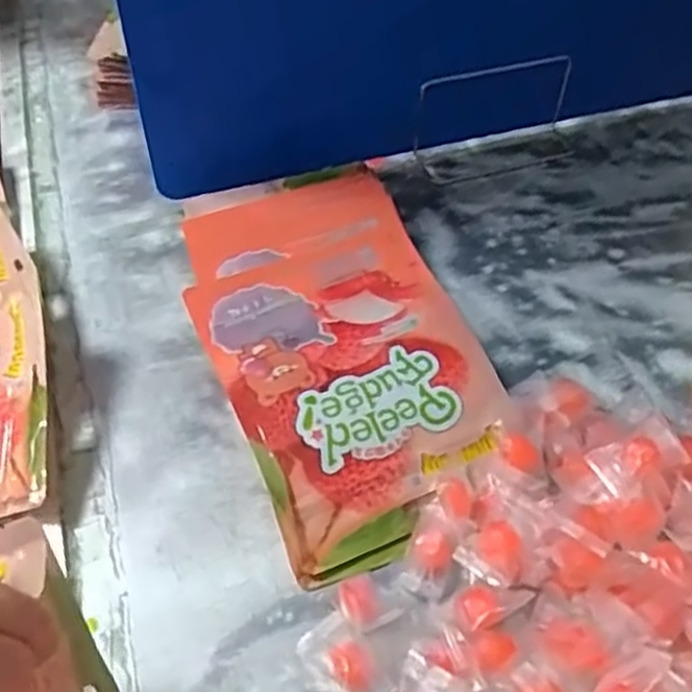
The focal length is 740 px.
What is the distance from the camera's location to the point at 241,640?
1.247ft

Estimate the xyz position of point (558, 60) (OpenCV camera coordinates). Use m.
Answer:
(0.188, -0.252, 0.653)

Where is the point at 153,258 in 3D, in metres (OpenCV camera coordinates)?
(-0.152, -0.069, 0.585)

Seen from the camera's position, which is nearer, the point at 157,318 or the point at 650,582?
the point at 650,582

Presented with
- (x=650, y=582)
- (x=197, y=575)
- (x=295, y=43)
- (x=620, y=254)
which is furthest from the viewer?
(x=620, y=254)

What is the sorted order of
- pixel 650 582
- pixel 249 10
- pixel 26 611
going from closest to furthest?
pixel 26 611 → pixel 650 582 → pixel 249 10

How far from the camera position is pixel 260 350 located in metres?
0.469

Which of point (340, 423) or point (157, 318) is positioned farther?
point (157, 318)

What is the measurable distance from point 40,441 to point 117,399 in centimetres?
6.6

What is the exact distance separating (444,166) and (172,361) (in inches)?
12.26

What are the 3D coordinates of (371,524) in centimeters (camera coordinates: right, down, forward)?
(1.4, 10.0, 41.2)

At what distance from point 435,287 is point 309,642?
24.7 cm

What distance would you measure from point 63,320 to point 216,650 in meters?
0.282

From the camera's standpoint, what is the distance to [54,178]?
2.163ft

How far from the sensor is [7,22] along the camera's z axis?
2.916 feet

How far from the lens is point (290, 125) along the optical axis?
1.884ft

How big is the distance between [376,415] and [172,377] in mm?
152

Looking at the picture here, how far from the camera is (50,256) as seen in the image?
23.09 inches

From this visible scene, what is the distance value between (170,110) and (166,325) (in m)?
0.150

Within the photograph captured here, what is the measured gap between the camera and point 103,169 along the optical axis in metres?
0.669

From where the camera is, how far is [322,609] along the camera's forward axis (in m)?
0.390

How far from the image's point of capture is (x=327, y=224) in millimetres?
547

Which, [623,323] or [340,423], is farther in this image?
[623,323]
